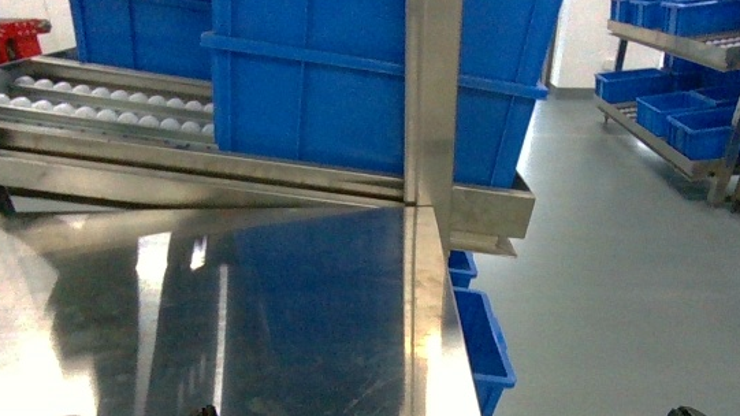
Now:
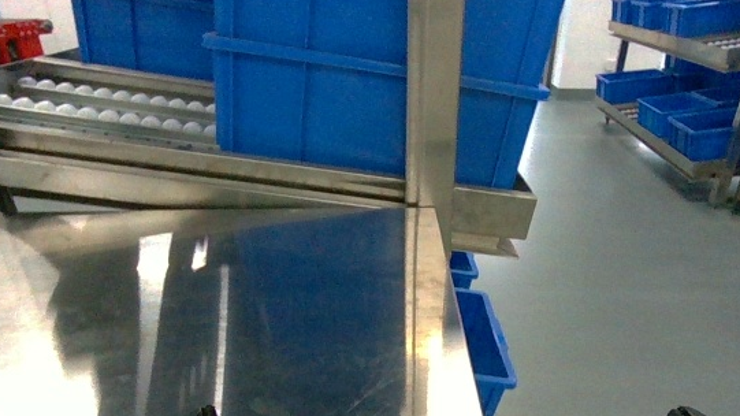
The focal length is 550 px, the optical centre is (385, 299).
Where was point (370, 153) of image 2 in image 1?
[368, 153]
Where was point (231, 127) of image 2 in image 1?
[229, 127]
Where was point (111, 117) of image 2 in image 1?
[109, 116]
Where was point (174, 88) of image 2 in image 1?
[172, 87]
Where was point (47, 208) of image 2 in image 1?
[45, 208]
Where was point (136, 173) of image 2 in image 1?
[134, 172]
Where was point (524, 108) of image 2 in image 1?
[522, 107]
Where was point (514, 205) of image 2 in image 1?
[513, 204]
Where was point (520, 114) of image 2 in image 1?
[518, 113]
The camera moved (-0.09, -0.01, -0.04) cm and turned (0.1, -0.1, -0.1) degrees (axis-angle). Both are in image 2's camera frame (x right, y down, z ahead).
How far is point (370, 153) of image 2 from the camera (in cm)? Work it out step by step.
In image 1: (368, 153)
Lens distortion: small
Without the rotation = (368, 153) rotated by (-0.1, 0.1, 0.1) degrees = (369, 154)
Disparity in x = 369 - 370 = -1 px, too small to triangulate
Depth by eye ≈ 81.7 cm
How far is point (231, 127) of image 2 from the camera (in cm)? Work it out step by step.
In image 1: (229, 127)
Lens distortion: small
Without the rotation = (229, 127) rotated by (-0.1, 0.1, 0.1) degrees = (230, 128)
Disparity in x = 230 - 231 = -1 px, too small to triangulate
Depth by eye ≈ 80.6 cm
